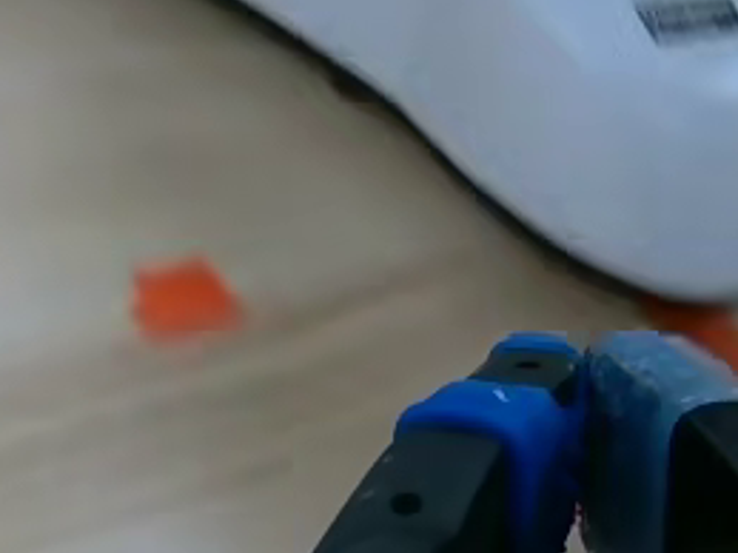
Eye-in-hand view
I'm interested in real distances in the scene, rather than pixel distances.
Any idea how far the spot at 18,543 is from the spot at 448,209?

4.8 in.

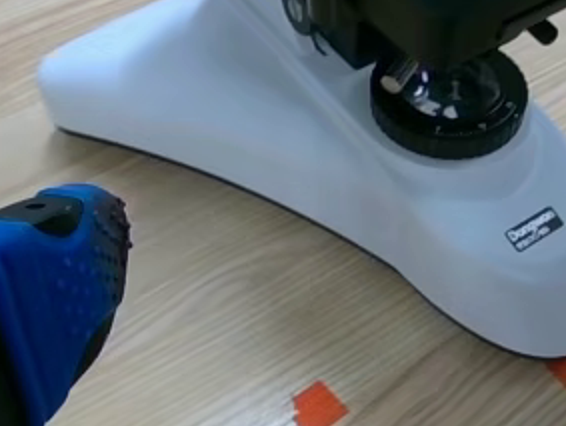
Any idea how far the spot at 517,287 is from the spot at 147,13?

9.0 in.

